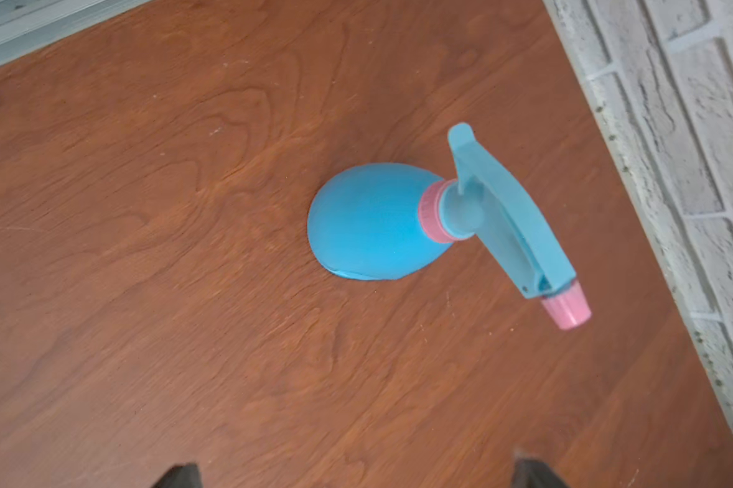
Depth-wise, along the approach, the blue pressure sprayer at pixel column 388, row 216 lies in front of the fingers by 0.155 m.
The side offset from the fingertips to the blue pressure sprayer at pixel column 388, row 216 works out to 0.016 m right.
